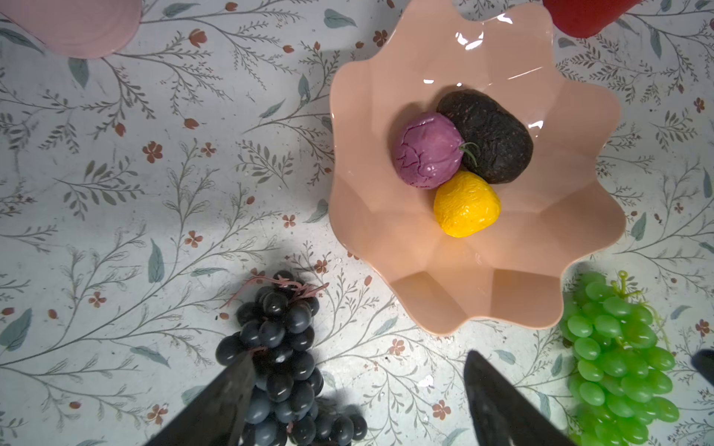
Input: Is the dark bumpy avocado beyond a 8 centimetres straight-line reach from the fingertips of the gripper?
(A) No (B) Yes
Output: (B) Yes
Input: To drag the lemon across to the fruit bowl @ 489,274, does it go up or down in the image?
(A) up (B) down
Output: (B) down
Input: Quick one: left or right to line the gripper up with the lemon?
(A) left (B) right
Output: (B) right
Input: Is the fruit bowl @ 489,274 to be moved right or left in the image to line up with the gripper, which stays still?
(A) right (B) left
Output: (B) left
